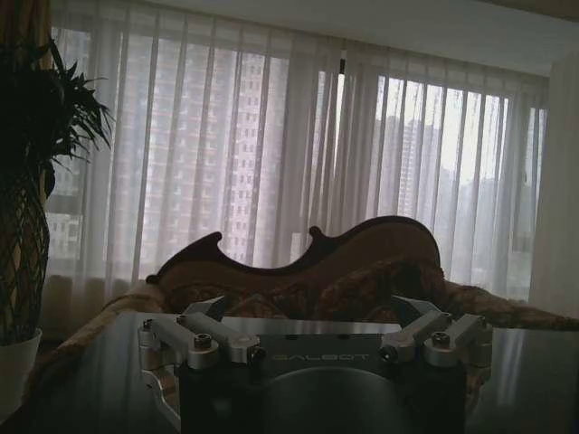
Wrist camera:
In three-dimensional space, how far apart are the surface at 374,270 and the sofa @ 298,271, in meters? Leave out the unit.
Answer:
0.42
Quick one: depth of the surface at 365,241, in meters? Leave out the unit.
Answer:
2.06
